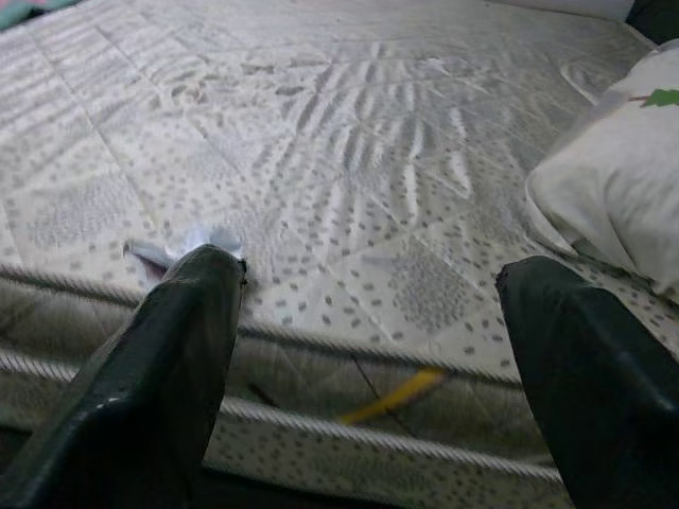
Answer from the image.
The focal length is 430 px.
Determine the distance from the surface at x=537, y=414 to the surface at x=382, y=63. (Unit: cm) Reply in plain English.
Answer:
distance from the surface at x=537, y=414 to the surface at x=382, y=63 is roughly 77 centimetres
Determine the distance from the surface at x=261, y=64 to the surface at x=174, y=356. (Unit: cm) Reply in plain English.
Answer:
distance from the surface at x=261, y=64 to the surface at x=174, y=356 is roughly 71 centimetres
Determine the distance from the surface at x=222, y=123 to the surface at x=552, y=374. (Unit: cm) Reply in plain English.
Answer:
distance from the surface at x=222, y=123 to the surface at x=552, y=374 is roughly 52 centimetres
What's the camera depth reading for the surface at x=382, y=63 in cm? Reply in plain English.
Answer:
Relative to the camera, the surface at x=382, y=63 sits at a depth of 76 centimetres.
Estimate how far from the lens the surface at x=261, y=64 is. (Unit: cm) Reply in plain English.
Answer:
From the lens, the surface at x=261, y=64 is about 69 centimetres away.
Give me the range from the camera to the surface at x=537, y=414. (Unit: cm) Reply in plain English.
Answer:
Seen from the camera, the surface at x=537, y=414 lies at a depth of 8 centimetres.
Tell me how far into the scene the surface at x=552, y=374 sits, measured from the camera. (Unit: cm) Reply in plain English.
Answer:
Seen from the camera, the surface at x=552, y=374 lies at a depth of 8 centimetres.
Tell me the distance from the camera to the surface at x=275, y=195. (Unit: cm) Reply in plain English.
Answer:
The range from the camera to the surface at x=275, y=195 is 43 centimetres.
